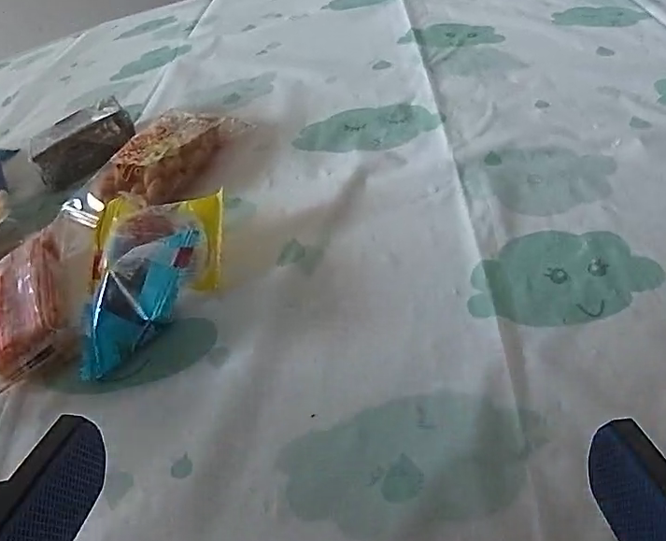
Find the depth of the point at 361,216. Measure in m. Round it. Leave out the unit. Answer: 0.23
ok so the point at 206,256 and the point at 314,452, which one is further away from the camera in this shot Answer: point at 206,256
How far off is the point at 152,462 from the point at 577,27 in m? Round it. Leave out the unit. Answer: 0.35
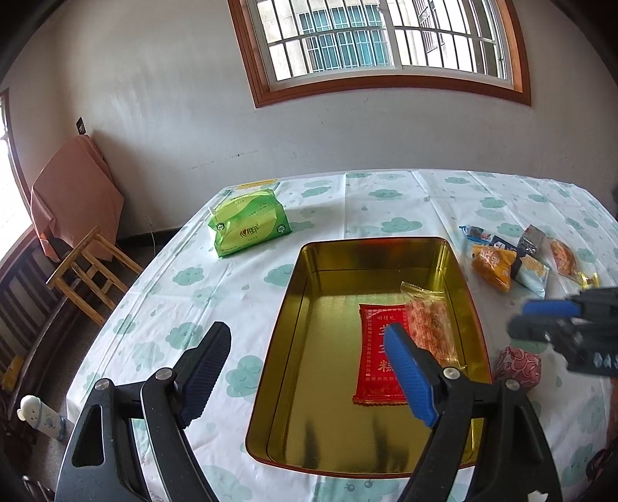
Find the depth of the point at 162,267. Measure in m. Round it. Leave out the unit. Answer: 0.42
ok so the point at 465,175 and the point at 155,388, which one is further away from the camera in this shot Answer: point at 465,175
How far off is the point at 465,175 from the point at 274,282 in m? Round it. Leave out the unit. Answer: 0.53
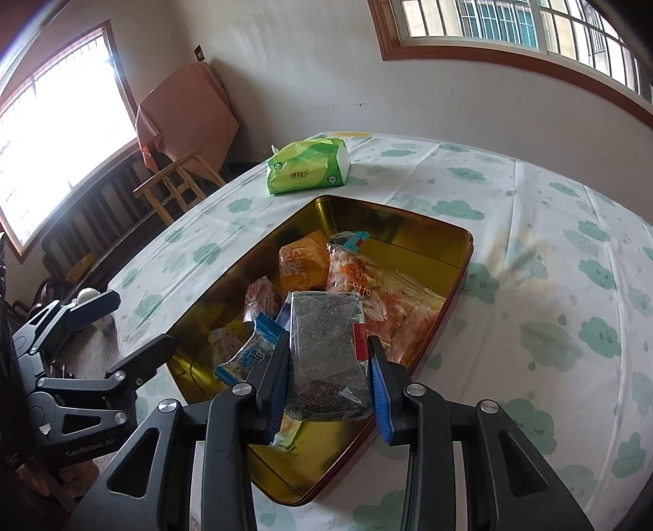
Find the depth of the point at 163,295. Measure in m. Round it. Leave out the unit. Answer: 0.31
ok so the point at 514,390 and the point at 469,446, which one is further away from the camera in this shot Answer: point at 514,390
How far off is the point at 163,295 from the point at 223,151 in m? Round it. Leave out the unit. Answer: 2.03
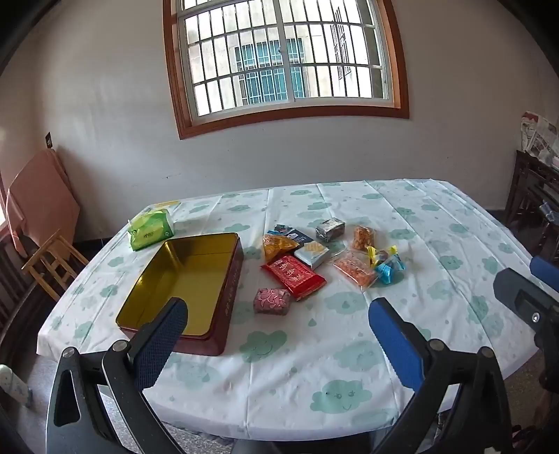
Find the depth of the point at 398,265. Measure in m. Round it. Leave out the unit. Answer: 0.32
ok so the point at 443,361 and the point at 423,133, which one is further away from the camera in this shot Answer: point at 423,133
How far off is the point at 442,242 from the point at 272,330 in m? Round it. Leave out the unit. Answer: 0.41
